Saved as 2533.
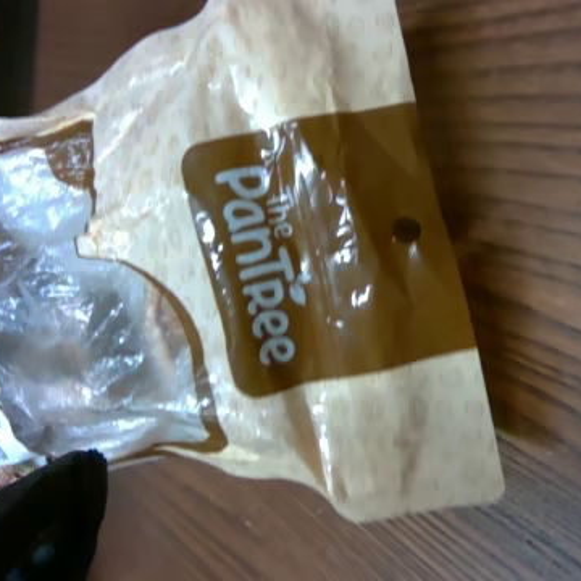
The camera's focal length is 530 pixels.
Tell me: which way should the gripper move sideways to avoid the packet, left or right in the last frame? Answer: right
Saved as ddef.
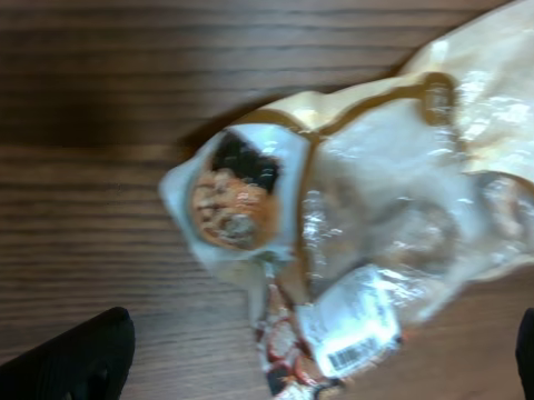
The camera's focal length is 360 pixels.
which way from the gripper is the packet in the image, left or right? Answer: right
